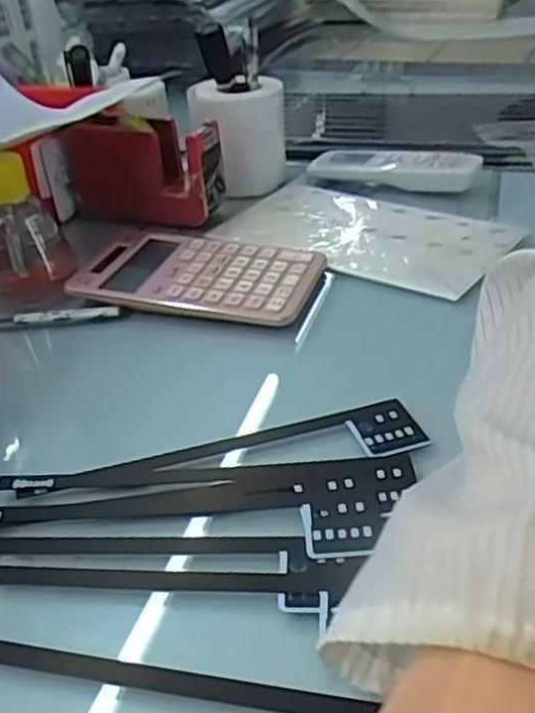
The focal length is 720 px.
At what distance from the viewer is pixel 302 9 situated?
52.27 inches

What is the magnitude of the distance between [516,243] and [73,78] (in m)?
0.47

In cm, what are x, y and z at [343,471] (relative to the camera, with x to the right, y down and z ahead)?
(4.0, 6.1, 37.7)

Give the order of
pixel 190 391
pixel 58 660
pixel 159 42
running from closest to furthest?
pixel 58 660
pixel 190 391
pixel 159 42

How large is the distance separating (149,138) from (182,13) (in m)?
0.48

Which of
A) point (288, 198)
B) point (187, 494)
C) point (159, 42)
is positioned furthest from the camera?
point (159, 42)

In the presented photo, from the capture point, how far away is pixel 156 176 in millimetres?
653

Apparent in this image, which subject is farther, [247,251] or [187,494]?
[247,251]

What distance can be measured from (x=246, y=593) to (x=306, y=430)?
0.12m

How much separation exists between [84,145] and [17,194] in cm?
12.8

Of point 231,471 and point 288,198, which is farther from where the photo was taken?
point 288,198

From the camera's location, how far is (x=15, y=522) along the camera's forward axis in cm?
35.9

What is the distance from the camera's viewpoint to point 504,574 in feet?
0.68

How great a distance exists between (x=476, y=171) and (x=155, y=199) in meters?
0.28

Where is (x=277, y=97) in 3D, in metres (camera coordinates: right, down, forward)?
(0.008, -0.229, 0.687)

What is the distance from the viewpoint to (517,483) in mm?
236

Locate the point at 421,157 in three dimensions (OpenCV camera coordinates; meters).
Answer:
(0.139, -0.177, 0.688)

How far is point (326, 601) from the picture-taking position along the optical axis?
0.30 meters

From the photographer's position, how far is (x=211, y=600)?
0.32m

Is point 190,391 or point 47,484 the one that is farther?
point 190,391

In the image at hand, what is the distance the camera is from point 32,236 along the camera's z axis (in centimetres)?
56.6

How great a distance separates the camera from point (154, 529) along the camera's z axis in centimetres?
35.2

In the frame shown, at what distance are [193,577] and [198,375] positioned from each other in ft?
0.71
